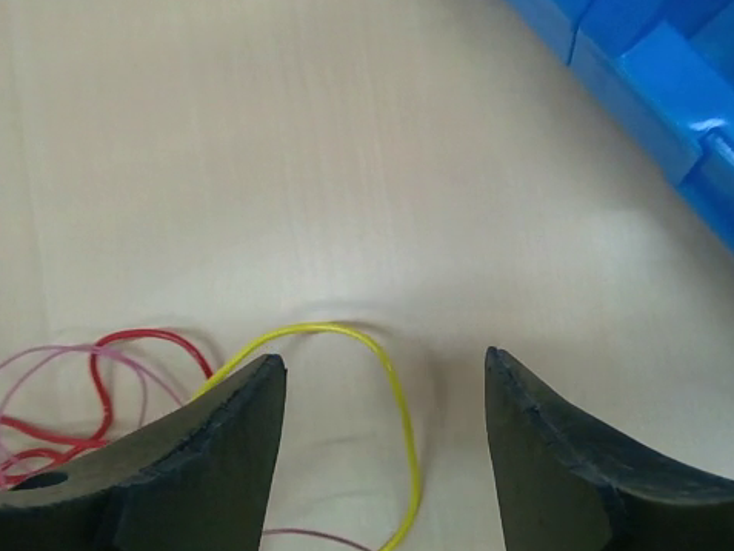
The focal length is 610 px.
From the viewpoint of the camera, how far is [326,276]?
0.207 m

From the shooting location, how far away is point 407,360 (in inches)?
7.88

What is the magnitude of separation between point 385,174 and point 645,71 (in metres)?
0.090

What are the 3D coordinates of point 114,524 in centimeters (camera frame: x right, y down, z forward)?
(-2.7, 2.6, 6.5)

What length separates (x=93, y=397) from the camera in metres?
0.226

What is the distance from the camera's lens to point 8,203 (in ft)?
0.777

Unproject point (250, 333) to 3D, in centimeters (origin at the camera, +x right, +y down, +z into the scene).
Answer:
(-4.0, 2.0, 21.3)

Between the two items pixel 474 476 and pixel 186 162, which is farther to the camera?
pixel 186 162

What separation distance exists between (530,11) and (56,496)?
153mm

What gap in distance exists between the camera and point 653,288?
0.183 metres

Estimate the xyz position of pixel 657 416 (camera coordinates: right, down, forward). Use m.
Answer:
(0.090, 0.044, 0.181)

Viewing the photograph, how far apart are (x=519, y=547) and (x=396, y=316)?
0.102m

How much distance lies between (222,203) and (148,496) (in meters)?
0.154

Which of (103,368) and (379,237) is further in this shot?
(103,368)

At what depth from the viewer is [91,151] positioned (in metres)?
0.229

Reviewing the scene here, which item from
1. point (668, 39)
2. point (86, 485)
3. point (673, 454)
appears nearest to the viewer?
point (86, 485)

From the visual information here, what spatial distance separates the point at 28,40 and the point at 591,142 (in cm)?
20.9

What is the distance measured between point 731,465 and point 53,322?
0.778 feet

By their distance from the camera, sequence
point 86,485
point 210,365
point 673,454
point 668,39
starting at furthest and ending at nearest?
point 210,365 > point 673,454 > point 668,39 > point 86,485

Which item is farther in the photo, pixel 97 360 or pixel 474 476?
pixel 97 360

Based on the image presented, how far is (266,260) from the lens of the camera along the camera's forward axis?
0.212 m

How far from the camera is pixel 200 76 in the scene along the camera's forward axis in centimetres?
22.0

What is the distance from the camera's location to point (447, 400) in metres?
0.197
